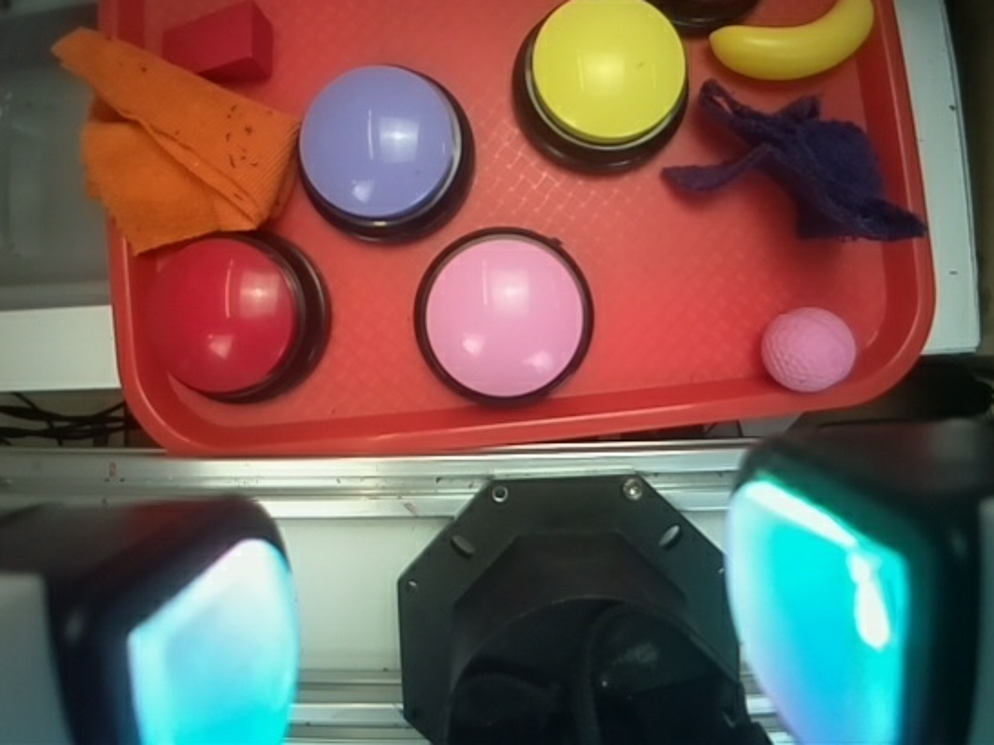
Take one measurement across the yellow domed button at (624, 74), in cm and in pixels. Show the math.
Real span ~ 7.5 cm
Opposite edges: (526, 74), (685, 74)
Apparent span = 685 - 526 = 159 px
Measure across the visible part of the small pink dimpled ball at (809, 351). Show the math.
Real span ~ 4.1 cm
Opposite edges: (788, 311), (827, 387)
Apparent span = sqrt((827 - 788)**2 + (387 - 311)**2) = 85 px
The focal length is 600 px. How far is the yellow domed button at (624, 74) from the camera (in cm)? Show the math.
Depth = focal length * real span / apparent span = 600 * 7.5 / 159 = 28.3 cm
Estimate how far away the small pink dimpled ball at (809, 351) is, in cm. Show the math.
Depth = focal length * real span / apparent span = 600 * 4.1 / 85 = 28.9 cm
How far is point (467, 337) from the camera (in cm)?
27.6
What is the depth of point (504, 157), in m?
0.31
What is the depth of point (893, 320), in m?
0.31
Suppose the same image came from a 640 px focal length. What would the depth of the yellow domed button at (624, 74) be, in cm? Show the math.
Depth = focal length * real span / apparent span = 640 * 7.5 / 159 = 30.2 cm
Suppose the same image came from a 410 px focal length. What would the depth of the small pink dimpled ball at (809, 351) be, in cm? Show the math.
Depth = focal length * real span / apparent span = 410 * 4.1 / 85 = 19.8 cm
